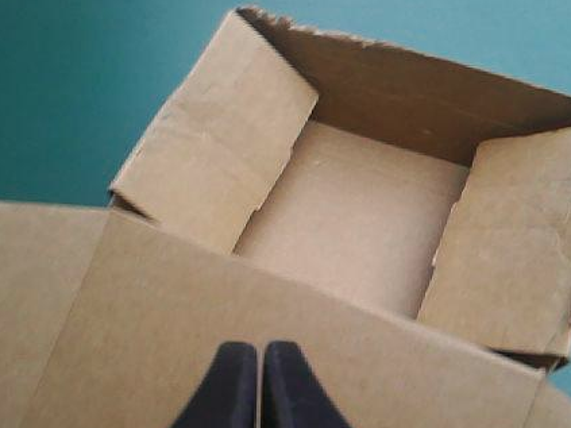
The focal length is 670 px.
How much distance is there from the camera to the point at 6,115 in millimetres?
577

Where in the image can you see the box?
[362, 211]

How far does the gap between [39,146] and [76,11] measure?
0.156m

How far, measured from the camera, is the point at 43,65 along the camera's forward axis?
0.604 meters

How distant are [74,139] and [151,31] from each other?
0.134 m

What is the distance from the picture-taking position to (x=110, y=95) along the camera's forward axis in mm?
588

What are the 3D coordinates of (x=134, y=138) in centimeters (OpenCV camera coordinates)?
(-13.0, -6.5, 56.6)

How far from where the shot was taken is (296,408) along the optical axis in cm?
9.3

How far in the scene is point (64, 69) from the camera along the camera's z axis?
602 mm

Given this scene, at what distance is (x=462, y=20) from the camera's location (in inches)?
24.12

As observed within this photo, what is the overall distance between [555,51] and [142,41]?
0.368m

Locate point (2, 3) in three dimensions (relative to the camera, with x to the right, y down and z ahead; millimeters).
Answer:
(-275, -205, 640)

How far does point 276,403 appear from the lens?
9.7 cm

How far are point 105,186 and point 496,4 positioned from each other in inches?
15.21

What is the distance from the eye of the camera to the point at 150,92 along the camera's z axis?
0.589 metres
